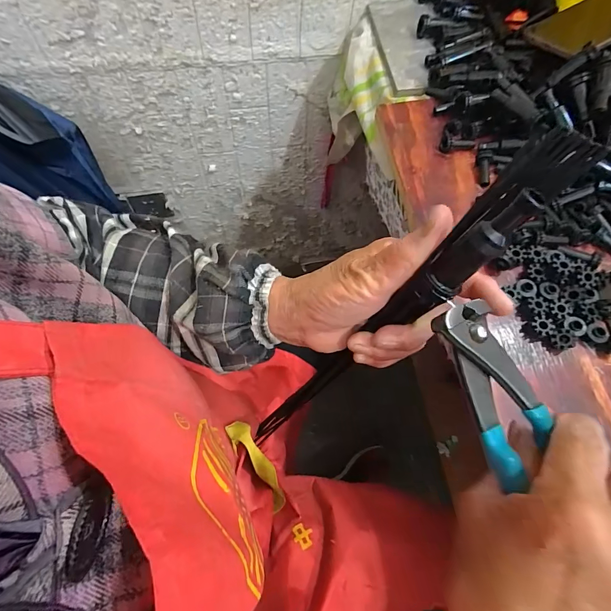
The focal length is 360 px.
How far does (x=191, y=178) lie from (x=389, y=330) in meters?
0.739

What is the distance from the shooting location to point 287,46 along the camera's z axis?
598 mm

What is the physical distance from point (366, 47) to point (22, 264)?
1.838 ft

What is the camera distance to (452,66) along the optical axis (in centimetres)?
47.6

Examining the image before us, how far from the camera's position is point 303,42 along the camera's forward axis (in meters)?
0.599

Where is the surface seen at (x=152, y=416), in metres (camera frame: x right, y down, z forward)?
(-0.082, 0.060, 0.185)

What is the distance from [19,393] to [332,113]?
70.0 cm

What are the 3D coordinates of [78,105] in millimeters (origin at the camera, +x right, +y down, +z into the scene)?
(-403, -350, 629)

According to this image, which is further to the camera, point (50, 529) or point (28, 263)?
point (28, 263)

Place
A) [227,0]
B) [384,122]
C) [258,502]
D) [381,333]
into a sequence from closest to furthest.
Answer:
[381,333]
[258,502]
[384,122]
[227,0]

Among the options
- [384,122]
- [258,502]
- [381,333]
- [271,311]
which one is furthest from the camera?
[384,122]

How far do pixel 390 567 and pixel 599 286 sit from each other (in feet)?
1.210

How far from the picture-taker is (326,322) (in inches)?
9.35

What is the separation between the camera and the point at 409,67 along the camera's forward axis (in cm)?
50.1

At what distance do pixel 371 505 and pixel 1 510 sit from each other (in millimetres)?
432

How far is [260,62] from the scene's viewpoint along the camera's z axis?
2.010 feet

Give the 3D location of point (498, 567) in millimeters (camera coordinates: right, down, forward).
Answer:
(76, 103, 140)

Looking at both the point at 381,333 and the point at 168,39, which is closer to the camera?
the point at 381,333

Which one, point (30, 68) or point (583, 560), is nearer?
point (583, 560)

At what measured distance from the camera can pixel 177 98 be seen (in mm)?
648

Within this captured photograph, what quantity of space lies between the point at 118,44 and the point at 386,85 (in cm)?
41.3

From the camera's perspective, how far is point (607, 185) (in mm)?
375

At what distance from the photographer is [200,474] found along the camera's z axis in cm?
19.1
